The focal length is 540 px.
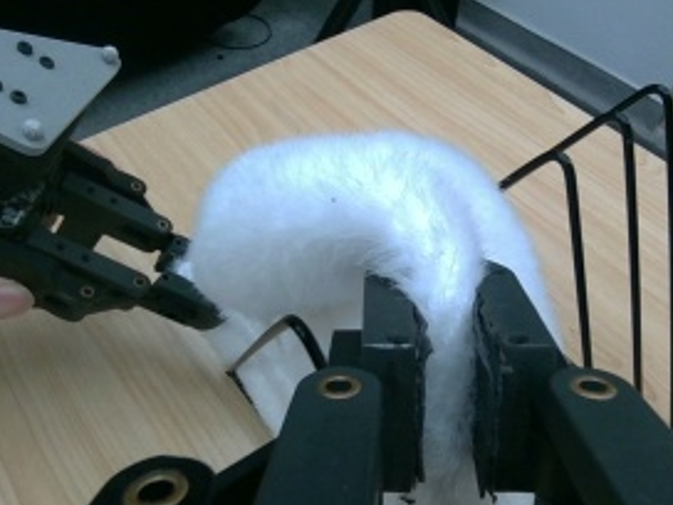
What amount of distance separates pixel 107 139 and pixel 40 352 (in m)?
0.19

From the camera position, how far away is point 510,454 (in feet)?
0.25

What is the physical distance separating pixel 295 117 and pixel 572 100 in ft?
4.04

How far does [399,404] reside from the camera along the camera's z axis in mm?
79

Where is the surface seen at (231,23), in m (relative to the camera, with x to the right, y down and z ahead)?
(-0.326, -0.723, 1.754)

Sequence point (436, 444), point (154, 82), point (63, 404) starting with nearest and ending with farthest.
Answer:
point (436, 444)
point (63, 404)
point (154, 82)

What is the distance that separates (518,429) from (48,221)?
23.3 centimetres

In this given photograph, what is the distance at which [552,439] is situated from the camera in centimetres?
6.6

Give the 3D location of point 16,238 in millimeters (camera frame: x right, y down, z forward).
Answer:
(-119, -5, 214)

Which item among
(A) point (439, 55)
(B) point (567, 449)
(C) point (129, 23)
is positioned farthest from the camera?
(C) point (129, 23)

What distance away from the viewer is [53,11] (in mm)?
1345

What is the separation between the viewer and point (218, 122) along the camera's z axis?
45.5 cm

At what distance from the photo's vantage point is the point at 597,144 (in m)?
0.42

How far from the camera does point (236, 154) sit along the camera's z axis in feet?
1.41

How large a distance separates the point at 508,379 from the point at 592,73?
1.55 m

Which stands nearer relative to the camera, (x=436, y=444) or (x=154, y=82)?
(x=436, y=444)

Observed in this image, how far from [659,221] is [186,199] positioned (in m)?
0.34

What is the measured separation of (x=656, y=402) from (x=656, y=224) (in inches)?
5.66

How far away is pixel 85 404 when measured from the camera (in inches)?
12.07

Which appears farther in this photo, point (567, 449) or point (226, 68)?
point (226, 68)

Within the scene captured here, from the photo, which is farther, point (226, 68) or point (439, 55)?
point (226, 68)

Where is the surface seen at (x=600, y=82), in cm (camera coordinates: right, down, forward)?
(70.2, -45.2, 137.6)

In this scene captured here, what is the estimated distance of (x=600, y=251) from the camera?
0.36 metres
